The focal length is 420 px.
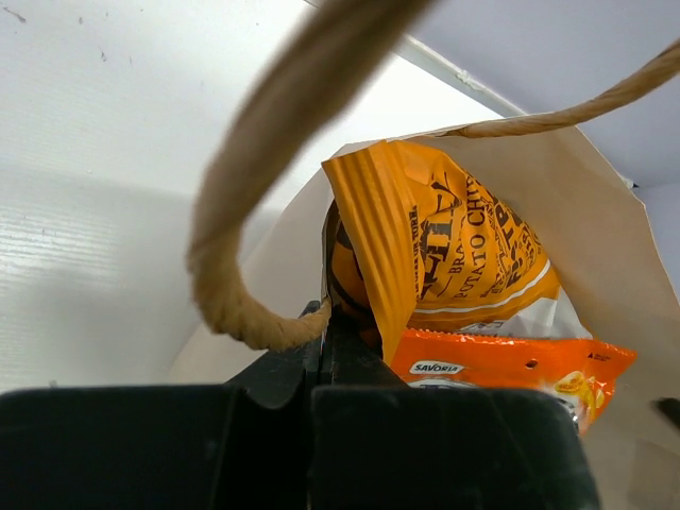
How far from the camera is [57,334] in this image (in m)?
0.298

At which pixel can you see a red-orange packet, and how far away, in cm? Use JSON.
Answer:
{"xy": [510, 367], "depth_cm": 17.5}

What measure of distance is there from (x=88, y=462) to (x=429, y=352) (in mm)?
141

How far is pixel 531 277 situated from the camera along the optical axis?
0.571ft

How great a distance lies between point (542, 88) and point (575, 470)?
0.672 meters

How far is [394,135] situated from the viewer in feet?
1.592

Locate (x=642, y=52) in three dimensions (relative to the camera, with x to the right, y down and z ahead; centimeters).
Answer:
(35.9, -25.0, 49.3)

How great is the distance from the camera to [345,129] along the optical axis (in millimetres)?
447

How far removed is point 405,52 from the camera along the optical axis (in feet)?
1.647

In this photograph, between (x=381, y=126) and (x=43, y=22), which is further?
(x=381, y=126)

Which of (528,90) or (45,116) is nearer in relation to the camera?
(45,116)

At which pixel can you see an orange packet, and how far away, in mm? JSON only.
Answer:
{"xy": [457, 245], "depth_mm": 138}

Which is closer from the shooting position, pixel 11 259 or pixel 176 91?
pixel 11 259

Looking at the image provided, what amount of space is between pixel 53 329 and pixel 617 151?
2.844 ft

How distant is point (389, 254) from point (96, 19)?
0.342 metres

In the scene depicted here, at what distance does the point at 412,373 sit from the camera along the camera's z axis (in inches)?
6.44

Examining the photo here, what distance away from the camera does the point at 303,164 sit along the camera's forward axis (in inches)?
16.47

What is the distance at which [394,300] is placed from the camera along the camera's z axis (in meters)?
0.118

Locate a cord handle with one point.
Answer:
(255, 202)

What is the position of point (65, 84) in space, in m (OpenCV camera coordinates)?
(-0.207, -0.131, 0.306)
